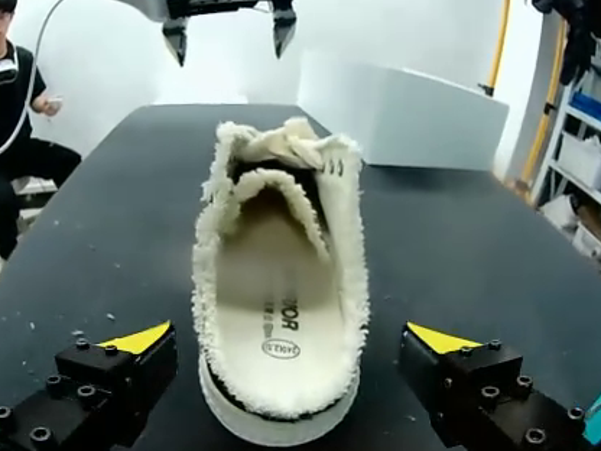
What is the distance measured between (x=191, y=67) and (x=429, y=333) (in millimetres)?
1508

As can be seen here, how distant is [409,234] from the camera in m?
0.281

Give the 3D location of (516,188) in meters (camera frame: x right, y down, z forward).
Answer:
(1.447, -0.242, 1.660)

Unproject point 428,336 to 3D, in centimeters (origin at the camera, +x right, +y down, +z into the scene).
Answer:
(4.3, 3.7, 9.2)

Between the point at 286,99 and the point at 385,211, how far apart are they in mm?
1324

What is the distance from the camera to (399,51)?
4.455 ft

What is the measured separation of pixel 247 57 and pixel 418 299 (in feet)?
4.634

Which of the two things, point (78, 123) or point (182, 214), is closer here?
point (182, 214)

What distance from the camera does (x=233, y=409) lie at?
104mm

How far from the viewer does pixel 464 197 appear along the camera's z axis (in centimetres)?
38.2

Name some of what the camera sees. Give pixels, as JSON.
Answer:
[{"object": "pale insole", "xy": [279, 314]}]

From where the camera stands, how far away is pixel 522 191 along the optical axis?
1642mm

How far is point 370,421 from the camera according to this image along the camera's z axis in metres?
0.127

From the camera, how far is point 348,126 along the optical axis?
0.470 meters

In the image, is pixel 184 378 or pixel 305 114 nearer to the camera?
pixel 184 378

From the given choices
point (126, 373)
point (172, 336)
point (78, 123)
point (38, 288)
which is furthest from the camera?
point (78, 123)

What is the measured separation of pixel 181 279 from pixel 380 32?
157.5 centimetres

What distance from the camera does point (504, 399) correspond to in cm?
5.5
